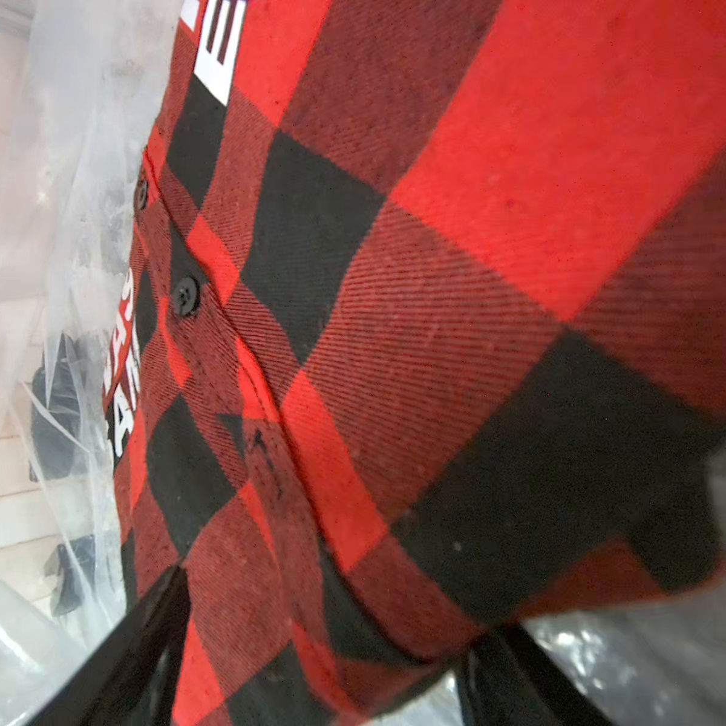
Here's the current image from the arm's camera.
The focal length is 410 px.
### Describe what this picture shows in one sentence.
A close-up of a red and black checked shirt with dark buttons and white lettering, with dark gripper fingers at the bottom edge and clear plastic around it.

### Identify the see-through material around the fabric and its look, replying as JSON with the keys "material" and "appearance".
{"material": "plastic sheeting", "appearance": "clear and crinkled"}

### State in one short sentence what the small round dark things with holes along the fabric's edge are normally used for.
They are used to fasten a garment closed.

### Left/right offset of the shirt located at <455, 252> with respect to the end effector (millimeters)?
20 right

